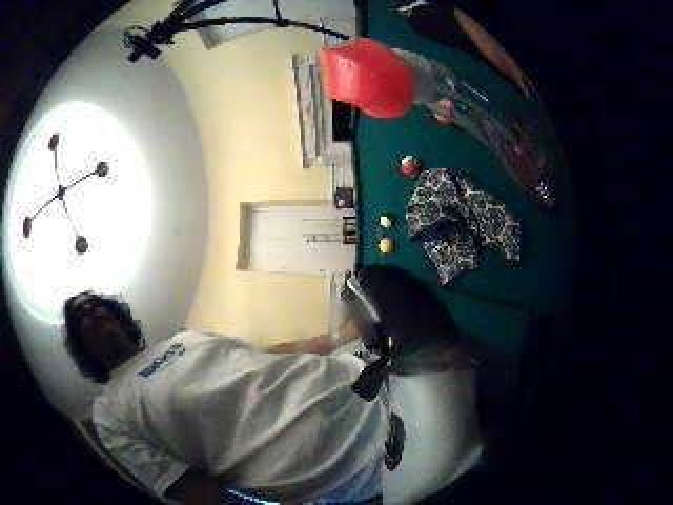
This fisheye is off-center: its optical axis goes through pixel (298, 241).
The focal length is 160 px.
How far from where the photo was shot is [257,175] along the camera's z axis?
2.976 metres

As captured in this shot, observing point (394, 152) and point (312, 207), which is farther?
point (312, 207)

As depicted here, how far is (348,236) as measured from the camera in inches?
115.01

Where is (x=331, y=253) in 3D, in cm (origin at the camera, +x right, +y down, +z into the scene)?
(61.9, 22.5, 305.3)

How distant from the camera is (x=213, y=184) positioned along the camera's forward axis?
122.81 inches

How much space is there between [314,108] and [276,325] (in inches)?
143.49

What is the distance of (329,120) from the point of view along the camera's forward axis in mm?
2263

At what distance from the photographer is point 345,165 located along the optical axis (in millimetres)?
2685

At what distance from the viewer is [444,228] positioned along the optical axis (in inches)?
8.16

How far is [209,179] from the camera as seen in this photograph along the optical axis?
10.163ft

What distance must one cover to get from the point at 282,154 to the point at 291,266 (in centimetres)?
212.4

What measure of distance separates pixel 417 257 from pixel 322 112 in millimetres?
2805

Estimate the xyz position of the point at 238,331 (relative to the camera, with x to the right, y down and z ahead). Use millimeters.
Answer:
(-1093, 1645, 2639)

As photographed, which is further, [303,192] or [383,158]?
[303,192]

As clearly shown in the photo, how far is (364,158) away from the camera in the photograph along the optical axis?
0.964 metres

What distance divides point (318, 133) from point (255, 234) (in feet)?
7.520

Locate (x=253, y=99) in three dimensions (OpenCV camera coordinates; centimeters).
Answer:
(-82.8, -260.9, 231.5)

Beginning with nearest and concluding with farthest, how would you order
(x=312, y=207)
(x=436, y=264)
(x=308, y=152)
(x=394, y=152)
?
(x=436, y=264), (x=394, y=152), (x=308, y=152), (x=312, y=207)

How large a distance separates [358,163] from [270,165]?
2.150m

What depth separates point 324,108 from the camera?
2.148 metres

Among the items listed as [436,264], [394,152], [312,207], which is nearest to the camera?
[436,264]

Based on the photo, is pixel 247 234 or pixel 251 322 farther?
pixel 247 234

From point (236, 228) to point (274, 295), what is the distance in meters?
1.612
